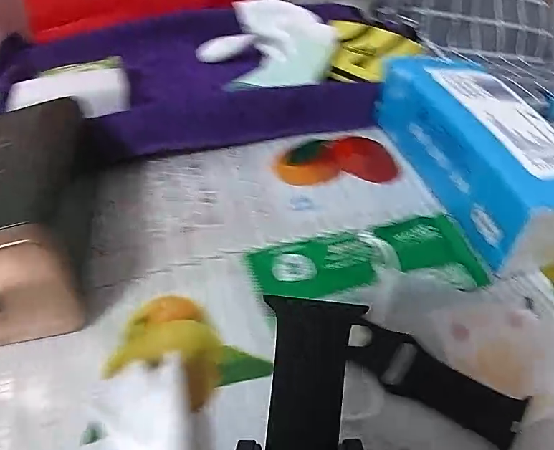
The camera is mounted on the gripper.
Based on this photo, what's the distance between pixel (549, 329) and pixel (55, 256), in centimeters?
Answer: ~24.0 cm.
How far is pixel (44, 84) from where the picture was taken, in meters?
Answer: ~0.280 m.
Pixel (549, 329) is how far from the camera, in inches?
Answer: ~7.8 in.
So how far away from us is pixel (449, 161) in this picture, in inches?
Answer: ~9.7 in.
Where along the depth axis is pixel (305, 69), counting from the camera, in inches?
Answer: ~12.9 in.
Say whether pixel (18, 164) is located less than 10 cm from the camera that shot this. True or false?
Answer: False.
